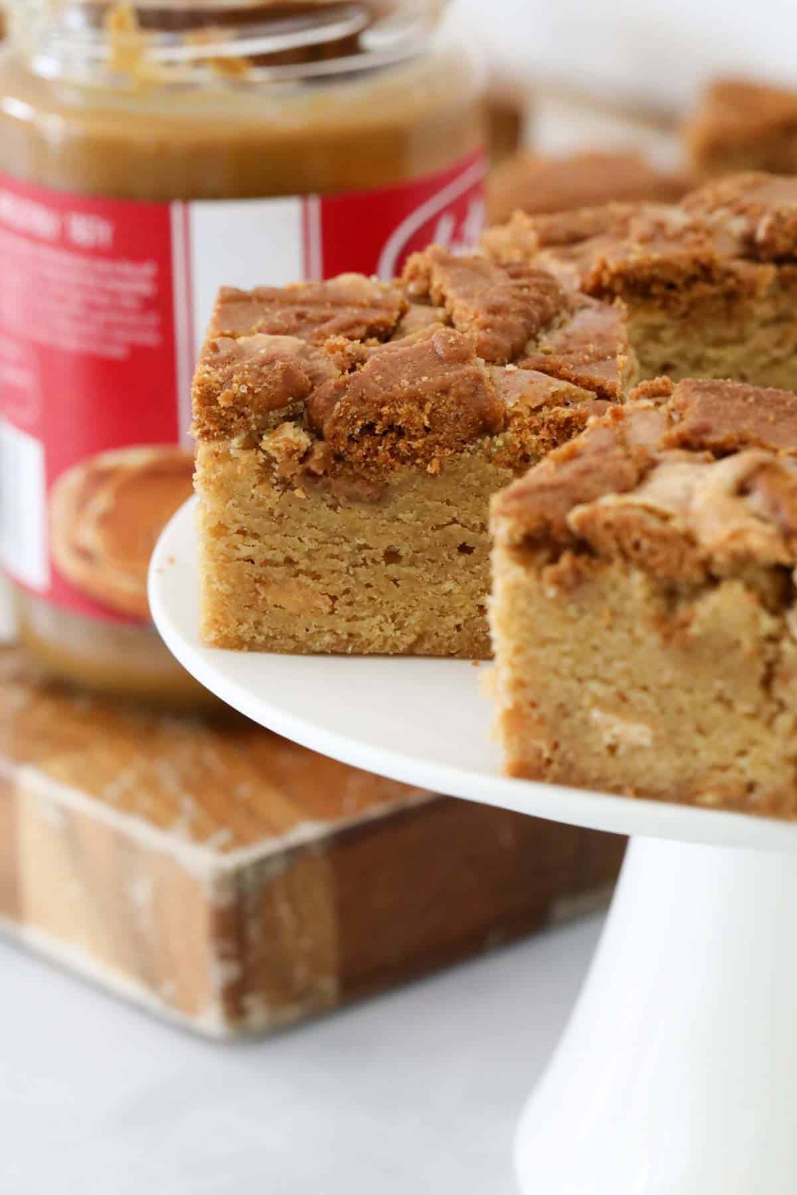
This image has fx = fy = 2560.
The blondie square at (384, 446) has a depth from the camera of 13.4 inches.
